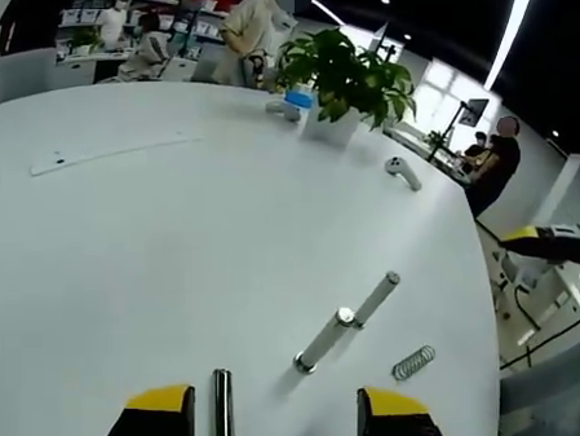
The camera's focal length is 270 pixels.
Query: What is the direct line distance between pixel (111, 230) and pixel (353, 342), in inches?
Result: That's roughly 9.0 inches.
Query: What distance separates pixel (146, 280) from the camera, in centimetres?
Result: Somewhere near 17.8 centimetres.
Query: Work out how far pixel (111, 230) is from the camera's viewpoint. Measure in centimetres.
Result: It's about 20.4 centimetres away.
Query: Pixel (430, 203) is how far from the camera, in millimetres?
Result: Estimated at 693 millimetres.
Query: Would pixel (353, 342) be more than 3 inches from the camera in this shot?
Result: yes
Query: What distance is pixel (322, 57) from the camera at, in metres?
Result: Around 0.610 metres.
